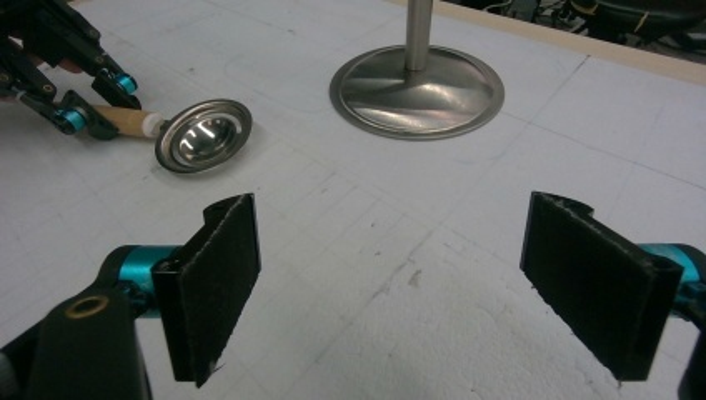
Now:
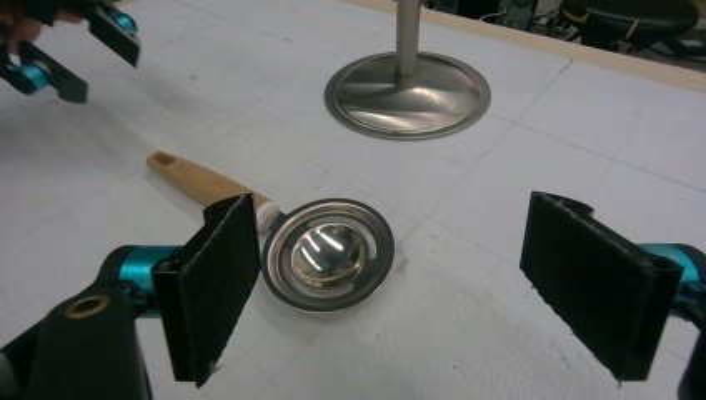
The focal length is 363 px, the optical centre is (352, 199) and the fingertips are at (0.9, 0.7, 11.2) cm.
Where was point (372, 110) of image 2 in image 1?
[380, 108]
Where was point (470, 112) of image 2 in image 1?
[483, 111]
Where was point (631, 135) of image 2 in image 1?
[653, 137]
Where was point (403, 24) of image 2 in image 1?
[414, 15]
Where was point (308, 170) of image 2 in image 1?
[314, 172]
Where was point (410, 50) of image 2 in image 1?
[421, 44]
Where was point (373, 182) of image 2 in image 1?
[382, 185]
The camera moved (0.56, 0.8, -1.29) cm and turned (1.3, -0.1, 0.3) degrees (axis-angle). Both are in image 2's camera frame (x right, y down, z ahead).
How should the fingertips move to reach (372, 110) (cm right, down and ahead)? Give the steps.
Match in image 1: (380, 108)
Lens distortion: small
Corrected for the turn = (380, 108) rotated by (-1.3, 0.1, -0.3) degrees = (380, 117)
Parallax in x = 380 - 372 = 8 px, too small to triangulate
Depth by eye ~ 29.8 cm
Right of the camera = (x - centre x) * depth / focal length = (372 - 352) * 29.8 / 363 = 1.6 cm
Down from the camera = (y - centre y) * depth / focal length = (110 - 199) * 29.8 / 363 = -7.3 cm
Offset = (right, down, depth) - fingertips = (1.6, -7.3, 29.8) - (0.9, 0.7, 11.2) = (0.7, -8.0, 18.6) cm
Is that point where the fingertips would close? no
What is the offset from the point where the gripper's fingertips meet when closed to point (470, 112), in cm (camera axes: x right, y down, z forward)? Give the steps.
Match in image 1: (483, 111)
Lens distortion: small
Corrected for the turn = (483, 111) rotated by (-1.3, 0.1, -0.3) degrees = (483, 119)
Parallax in x = 483 - 470 = 13 px
Pixels from centre = 483 - 352 = 131 px
Depth = (focal length * move right - pixels from centre * move ahead) / parallax = (363 * 0.56 - 131 * (-1.29)) / 13 = (203.28 - (-168.99)) / 13 = 372.27 / 13 = 28.6 cm
Right of the camera = (x - centre x) * depth / focal length = (470 - 352) * 28.6 / 363 = 9.3 cm
Down from the camera = (y - centre y) * depth / focal length = (112 - 199) * 28.6 / 363 = -6.9 cm
Offset = (right, down, depth) - fingertips = (9.3, -6.9, 28.6) - (0.9, 0.7, 11.2) = (8.4, -7.6, 17.4) cm
Is that point where the fingertips would close? no
